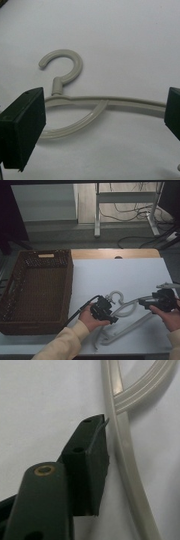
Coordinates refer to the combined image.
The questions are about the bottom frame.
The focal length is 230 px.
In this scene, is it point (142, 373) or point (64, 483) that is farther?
point (142, 373)

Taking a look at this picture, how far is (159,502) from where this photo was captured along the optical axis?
0.118 metres

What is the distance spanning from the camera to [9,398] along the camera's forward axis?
0.126 metres

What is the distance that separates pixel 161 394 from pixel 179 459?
0.041 m

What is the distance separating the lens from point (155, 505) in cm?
11.7

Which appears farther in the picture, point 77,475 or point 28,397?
point 28,397

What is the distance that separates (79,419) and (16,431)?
0.031 m

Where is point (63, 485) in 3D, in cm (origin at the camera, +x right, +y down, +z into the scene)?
(-0.7, 1.0, 6.7)

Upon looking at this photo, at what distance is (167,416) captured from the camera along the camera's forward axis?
0.423 ft

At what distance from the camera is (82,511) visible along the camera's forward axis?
8.0 centimetres

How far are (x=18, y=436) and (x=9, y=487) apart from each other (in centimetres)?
2.5

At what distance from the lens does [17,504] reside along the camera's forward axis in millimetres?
62

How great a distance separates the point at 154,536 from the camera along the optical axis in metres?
0.111

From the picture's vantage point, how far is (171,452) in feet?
0.408

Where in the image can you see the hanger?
[134,471]

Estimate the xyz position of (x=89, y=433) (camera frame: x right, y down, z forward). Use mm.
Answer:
(0, -6, 86)

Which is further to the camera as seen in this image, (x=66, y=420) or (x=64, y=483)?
(x=66, y=420)

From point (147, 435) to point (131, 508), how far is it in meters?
0.042
